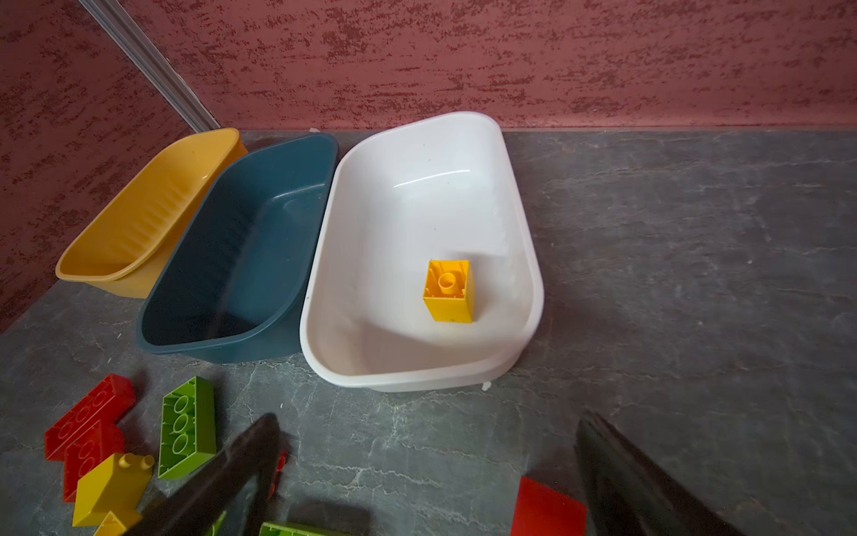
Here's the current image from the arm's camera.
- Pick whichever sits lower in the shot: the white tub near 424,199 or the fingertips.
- The fingertips.
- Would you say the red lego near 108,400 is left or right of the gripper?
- Left.
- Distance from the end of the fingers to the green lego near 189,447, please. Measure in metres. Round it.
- 0.24m.
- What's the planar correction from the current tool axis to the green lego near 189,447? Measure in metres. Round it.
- Left 0.18m, then down 0.14m.
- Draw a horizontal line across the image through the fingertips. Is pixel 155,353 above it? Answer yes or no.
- Yes.
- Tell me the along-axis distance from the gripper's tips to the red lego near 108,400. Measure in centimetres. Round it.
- 13cm.
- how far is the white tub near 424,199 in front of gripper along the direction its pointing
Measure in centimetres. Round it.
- 27cm.
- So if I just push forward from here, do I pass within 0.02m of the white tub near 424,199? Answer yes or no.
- Yes.
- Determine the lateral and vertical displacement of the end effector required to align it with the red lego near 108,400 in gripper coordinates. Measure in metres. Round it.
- Left 0.29m, then down 0.14m.
